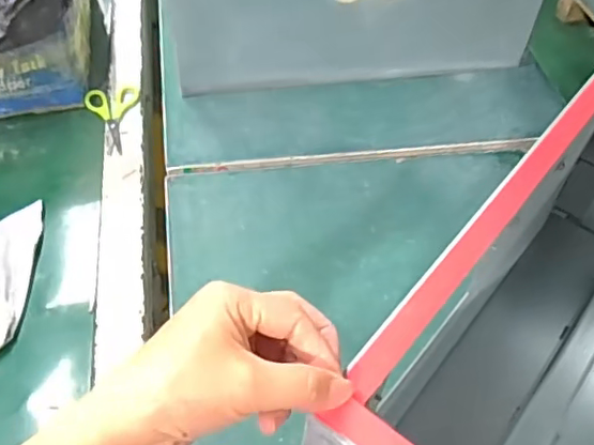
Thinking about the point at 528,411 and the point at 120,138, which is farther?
the point at 120,138

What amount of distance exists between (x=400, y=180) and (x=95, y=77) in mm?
462

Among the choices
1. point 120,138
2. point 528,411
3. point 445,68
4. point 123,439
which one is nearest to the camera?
point 123,439

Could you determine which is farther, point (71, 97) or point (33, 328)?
point (71, 97)

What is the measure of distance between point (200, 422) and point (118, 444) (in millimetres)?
32

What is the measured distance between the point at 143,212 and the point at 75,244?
84mm

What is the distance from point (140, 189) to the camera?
2.544 feet

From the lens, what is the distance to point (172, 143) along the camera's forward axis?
0.861m

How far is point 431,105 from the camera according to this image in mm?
926

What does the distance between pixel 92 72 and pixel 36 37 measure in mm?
156

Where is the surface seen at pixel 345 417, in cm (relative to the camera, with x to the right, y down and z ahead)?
(2.2, 8.9, 28.4)

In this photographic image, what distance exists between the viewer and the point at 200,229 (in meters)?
0.750

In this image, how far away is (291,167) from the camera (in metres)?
0.820

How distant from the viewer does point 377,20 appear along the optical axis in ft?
2.868

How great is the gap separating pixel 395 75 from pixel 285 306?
722 mm

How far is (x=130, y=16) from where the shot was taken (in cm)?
102.7

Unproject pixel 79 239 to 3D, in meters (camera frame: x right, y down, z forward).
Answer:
(-0.248, 0.019, 0.732)

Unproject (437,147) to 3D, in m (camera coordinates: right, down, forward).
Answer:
(0.198, -0.106, 0.876)

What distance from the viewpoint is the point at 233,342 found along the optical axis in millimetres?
265

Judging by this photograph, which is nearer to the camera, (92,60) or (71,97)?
(71,97)

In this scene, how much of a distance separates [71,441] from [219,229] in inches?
20.23

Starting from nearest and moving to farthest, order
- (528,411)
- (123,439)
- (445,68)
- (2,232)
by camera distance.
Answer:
1. (123,439)
2. (528,411)
3. (2,232)
4. (445,68)

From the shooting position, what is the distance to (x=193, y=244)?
2.411 feet
